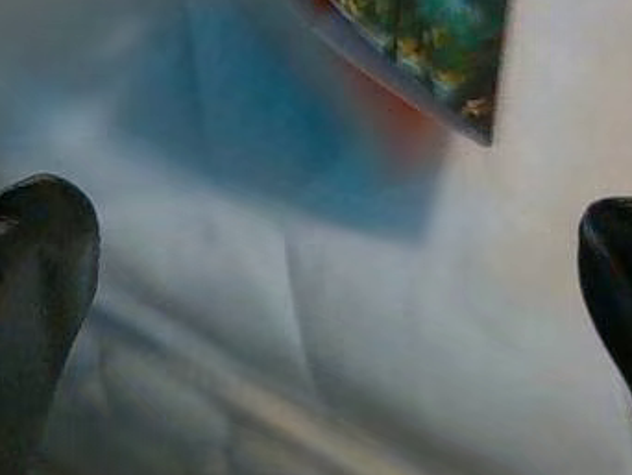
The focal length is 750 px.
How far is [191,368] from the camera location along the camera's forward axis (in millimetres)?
322

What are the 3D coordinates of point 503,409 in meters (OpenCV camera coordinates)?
(0.069, 0.063, 0.291)

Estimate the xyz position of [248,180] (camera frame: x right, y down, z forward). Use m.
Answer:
(-0.027, -0.022, 0.294)

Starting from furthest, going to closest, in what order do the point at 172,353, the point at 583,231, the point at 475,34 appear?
the point at 172,353 → the point at 475,34 → the point at 583,231

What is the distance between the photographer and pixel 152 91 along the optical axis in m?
0.29

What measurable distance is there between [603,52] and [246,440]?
0.24m

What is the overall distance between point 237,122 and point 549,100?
0.14m

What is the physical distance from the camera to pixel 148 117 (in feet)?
0.96

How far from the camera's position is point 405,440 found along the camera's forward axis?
307 mm

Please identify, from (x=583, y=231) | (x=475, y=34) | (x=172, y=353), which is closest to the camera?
(x=583, y=231)

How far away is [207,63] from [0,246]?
0.778ft

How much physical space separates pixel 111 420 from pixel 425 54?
0.798 feet

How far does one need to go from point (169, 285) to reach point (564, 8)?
232 millimetres

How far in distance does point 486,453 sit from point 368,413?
0.152ft

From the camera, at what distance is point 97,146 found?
0.29 m

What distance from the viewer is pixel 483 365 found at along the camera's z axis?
0.29m

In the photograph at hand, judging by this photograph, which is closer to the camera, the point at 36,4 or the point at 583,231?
the point at 583,231

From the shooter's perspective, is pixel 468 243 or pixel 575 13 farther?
pixel 575 13

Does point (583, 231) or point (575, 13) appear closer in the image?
point (583, 231)

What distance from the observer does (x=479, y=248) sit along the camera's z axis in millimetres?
293

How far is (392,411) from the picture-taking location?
0.30 metres

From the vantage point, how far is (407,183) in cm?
29.6

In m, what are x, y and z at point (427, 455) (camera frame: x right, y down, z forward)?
(0.043, 0.084, 0.307)
